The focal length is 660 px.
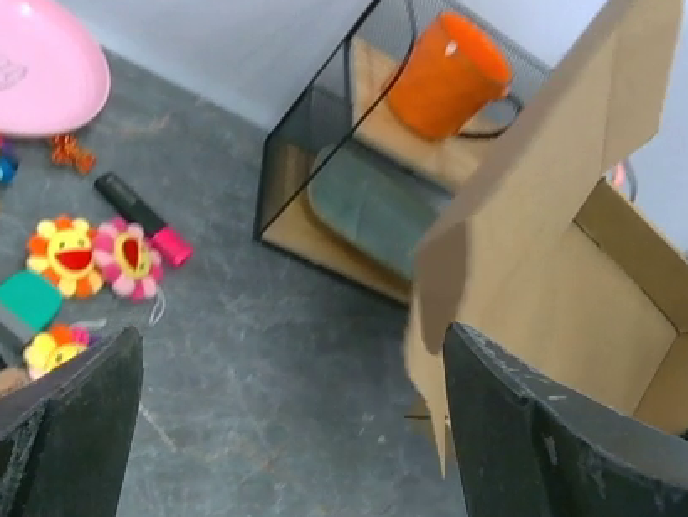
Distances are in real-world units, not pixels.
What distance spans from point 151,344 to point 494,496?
1.461 feet

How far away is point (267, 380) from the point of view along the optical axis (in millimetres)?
572

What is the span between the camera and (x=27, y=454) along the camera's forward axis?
0.084m

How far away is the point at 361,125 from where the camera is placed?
1.879ft

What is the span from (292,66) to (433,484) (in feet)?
1.528

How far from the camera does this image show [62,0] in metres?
0.663

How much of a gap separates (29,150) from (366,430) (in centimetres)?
39.0

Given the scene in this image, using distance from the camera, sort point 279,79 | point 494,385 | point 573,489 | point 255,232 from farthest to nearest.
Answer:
point 279,79 > point 255,232 > point 494,385 > point 573,489

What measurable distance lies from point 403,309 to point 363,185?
148mm

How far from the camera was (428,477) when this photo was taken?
2.048 ft

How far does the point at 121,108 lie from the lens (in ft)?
2.121

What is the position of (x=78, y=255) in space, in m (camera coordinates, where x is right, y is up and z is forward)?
(-0.207, 0.002, 0.498)

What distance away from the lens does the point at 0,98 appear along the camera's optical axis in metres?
0.553

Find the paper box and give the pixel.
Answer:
(576, 193)

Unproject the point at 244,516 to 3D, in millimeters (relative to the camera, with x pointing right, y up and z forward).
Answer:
(-75, -193, 487)

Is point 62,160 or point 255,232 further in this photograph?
point 255,232

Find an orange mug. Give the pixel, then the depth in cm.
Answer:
(448,76), 57.4 cm

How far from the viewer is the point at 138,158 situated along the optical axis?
62.3cm

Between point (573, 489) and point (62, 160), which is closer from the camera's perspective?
point (573, 489)
